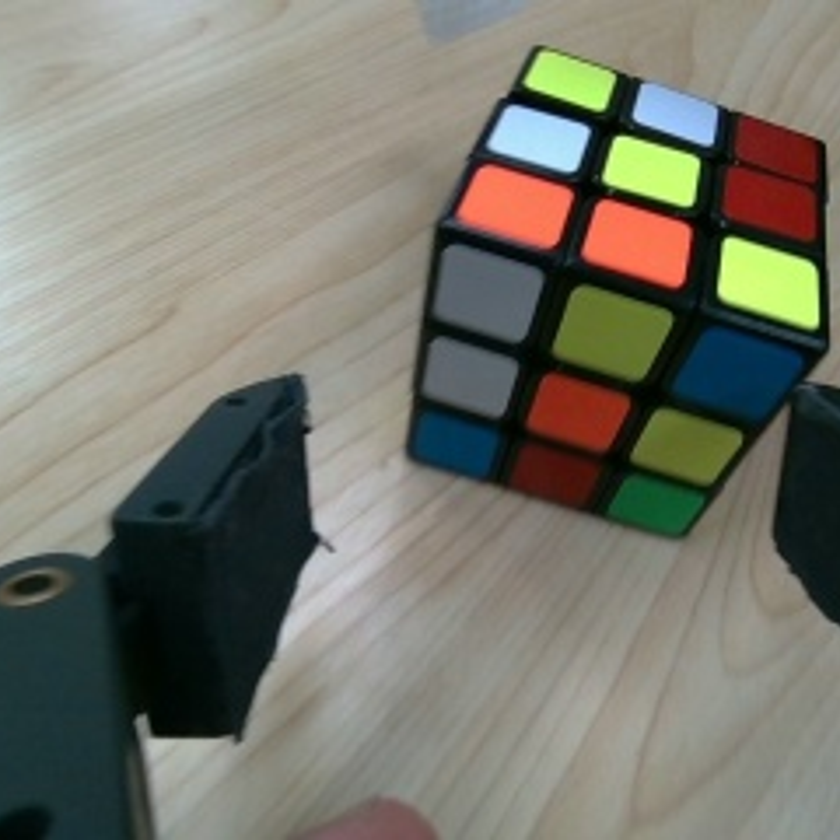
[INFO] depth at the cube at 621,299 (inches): 4.3
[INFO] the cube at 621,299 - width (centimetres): 5.4
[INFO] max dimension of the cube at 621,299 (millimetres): 78
